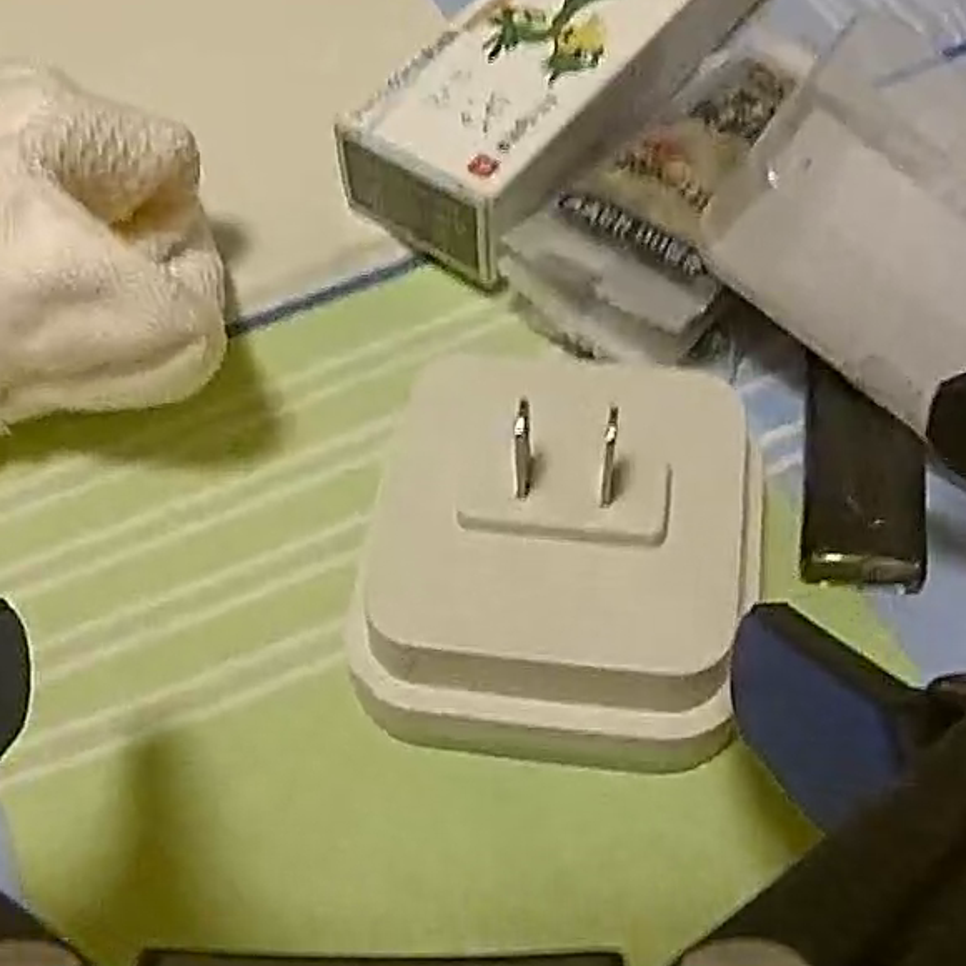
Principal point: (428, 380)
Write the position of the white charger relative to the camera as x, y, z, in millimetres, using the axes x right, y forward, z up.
(26, 179, -37)
